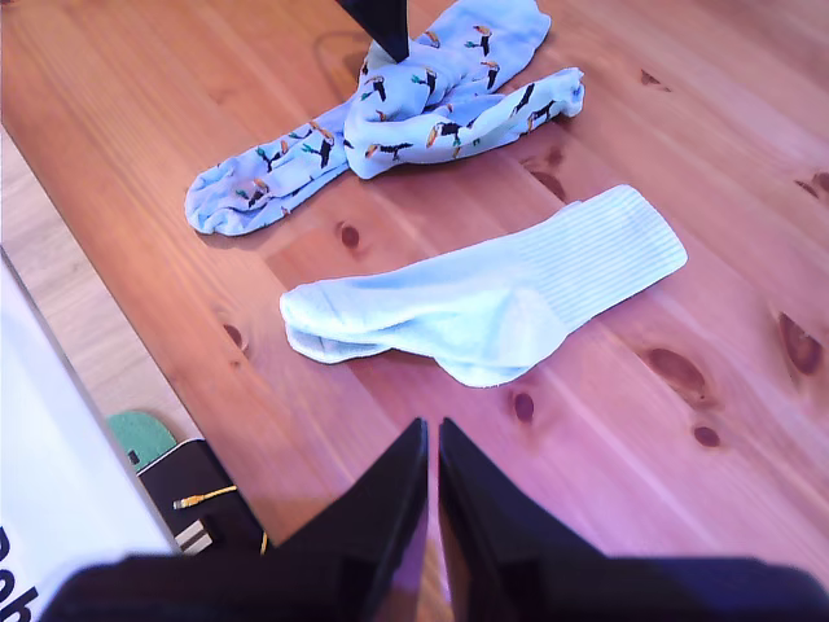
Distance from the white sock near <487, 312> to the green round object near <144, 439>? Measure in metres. 0.984
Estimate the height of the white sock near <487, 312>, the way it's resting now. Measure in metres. 0.070
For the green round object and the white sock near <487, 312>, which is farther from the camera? green round object
